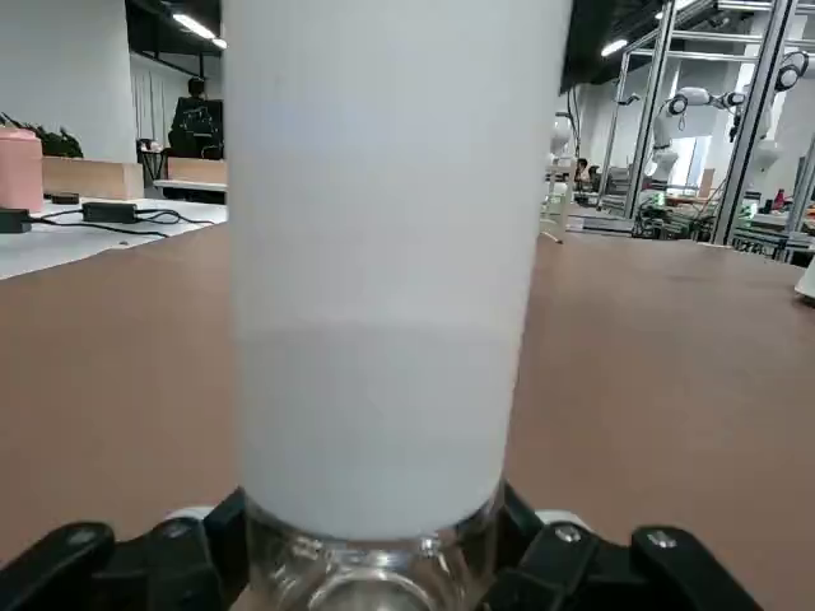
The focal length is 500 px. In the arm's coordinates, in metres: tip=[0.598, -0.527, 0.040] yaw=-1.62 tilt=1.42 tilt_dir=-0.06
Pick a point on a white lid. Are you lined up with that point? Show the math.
White lid: pixel (383, 255)
Spot straight below the gripper: (377, 579)
Offset right in the image ≈ 0.000 m
Offset up in the image ≈ -0.055 m, after correcting for the viewing angle (in raw pixels, the point is above the landing spot)
Image right, in the arm's axes = (cos(yaw), sin(yaw)) = (cos(-1.62), sin(-1.62)) = (-0.049, -0.999)
Image up, in the arm's axes = (-sin(yaw), cos(yaw)) = (0.999, -0.049)
Move = offset right × image right + offset up × image up = 0.000 × (-0.049, -0.999) + (-0.055) × (0.999, -0.049) = (-0.055, 0.003) m
Target = tip + move = (0.598, -0.527) + (-0.055, 0.003) = (0.543, -0.524) m
Distance to move = √((-0.055)² + 0.003²) = 0.055 m
Lined up (within 0.02 m)? 0.055 ≥ 0.02, so no
